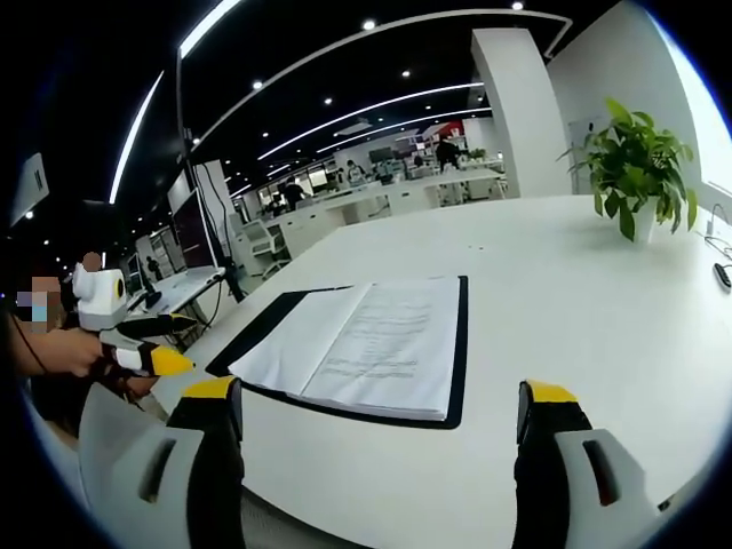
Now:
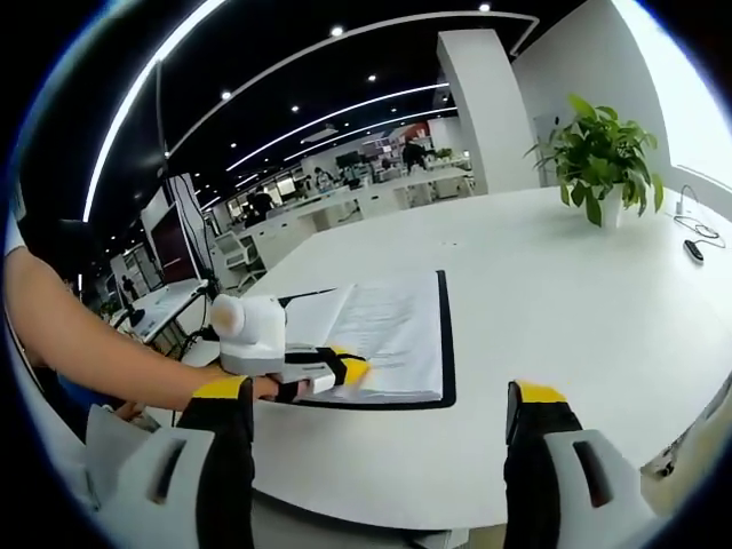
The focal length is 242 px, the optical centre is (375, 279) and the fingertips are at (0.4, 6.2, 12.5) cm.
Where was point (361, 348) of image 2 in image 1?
[370, 352]
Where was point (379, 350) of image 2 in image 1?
[388, 357]
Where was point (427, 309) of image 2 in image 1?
[444, 317]
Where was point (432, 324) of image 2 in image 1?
[448, 335]
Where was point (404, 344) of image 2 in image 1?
[415, 354]
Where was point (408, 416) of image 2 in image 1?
[412, 434]
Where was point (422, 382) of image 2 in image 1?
[428, 399]
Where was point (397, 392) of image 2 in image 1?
[401, 407]
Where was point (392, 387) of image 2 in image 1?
[397, 400]
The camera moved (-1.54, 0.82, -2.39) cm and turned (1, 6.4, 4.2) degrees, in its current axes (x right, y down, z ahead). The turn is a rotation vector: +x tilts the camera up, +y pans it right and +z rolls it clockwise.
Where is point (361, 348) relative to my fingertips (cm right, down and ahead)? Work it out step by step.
In image 1: (370, 352)
Lens distortion: small
With the camera's turn undone = (370, 352) rotated by (-1, -6.4, -4.2) degrees = (348, 358)
Shift in x = 348 - 361 = -13 px
Pixels from centre = 348 - 375 = -27 px
Depth = (focal length * move right - pixels from centre * move ahead) / shift = (242 * (-1.54) - (-27) * (-2.39)) / (-13) = (-372.68 - 64.53) / (-13) = -437.21 / (-13) = 33.6 cm
Right of the camera ≈ -2.0 cm
Down from the camera ≈ 9.9 cm
From the fingertips = (right, down, depth) - fingertips = (-2.0, 9.9, 33.6) - (0.4, 6.2, 12.5) = (-2.4, 3.7, 21.1) cm
Between the fingers? no
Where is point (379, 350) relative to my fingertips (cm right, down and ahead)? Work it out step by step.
In image 1: (388, 357)
Lens distortion: small
With the camera's turn undone = (388, 357) rotated by (-1, -6.4, -4.2) degrees = (367, 361)
Shift in x = 367 - 379 = -12 px
Pixels from centre = 367 - 375 = -8 px
Depth = (focal length * move right - pixels from centre * move ahead) / shift = (242 * (-1.54) - (-8) * (-2.39)) / (-12) = (-372.68 - 19.12) / (-12) = -391.8 / (-12) = 32.6 cm
Right of the camera ≈ 0.5 cm
Down from the camera ≈ 9.9 cm
From the fingertips = (right, down, depth) - fingertips = (0.5, 9.9, 32.6) - (0.4, 6.2, 12.5) = (0.1, 3.7, 20.1) cm
Between the fingers? no
